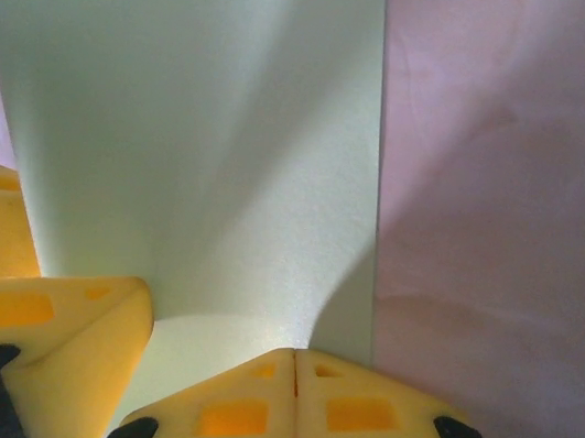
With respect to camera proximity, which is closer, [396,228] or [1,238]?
[396,228]

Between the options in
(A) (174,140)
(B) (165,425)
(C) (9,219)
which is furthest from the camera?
(C) (9,219)

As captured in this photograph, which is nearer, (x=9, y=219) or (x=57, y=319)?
(x=57, y=319)

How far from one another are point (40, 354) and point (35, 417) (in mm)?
10

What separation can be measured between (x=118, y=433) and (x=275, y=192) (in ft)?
0.16

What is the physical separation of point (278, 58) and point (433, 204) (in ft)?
0.12

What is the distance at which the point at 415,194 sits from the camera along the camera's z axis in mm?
67

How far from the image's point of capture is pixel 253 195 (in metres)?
0.09

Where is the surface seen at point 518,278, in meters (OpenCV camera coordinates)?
(0.032, 0.008, 0.061)

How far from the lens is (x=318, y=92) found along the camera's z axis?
0.07 meters

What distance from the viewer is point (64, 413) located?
0.236 feet

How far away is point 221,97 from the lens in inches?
3.33

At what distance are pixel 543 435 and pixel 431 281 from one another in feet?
0.09

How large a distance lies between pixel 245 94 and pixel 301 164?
1.8cm

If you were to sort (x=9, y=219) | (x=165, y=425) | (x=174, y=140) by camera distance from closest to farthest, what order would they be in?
1. (x=165, y=425)
2. (x=174, y=140)
3. (x=9, y=219)

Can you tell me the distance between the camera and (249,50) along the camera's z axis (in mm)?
78

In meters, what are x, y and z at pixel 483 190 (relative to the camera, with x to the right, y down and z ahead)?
(0.027, -0.004, 0.061)

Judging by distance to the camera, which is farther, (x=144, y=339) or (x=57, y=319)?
(x=144, y=339)

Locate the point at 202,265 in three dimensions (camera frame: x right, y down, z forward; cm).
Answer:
(-2.1, 1.1, 10.2)

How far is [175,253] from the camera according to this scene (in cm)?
10.4

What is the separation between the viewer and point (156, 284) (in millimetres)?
110

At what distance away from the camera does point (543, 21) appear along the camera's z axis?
5.1 centimetres
